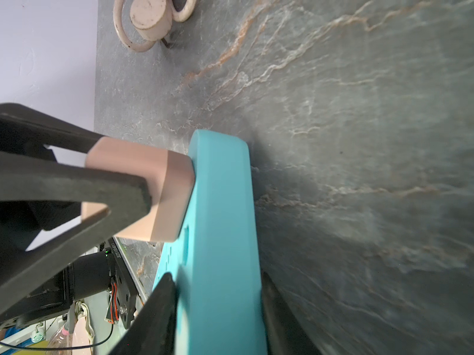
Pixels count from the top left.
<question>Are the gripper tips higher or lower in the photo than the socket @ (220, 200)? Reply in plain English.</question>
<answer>In the photo, the gripper tips appear lower than the socket @ (220, 200).</answer>
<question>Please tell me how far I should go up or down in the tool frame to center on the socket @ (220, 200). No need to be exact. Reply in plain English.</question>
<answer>In the tool frame, the vertical correction needed to align with the socket @ (220, 200) is 0.04 meters up.</answer>
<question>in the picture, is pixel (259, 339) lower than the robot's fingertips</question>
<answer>Yes.</answer>
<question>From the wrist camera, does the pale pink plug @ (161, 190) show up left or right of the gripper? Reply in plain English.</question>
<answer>Aligning the TCP with the pale pink plug @ (161, 190) requires a shift to the left.</answer>
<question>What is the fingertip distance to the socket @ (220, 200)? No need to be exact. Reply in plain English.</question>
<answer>The gap from the gripper tips to the socket @ (220, 200) is around 0.04 meters.</answer>
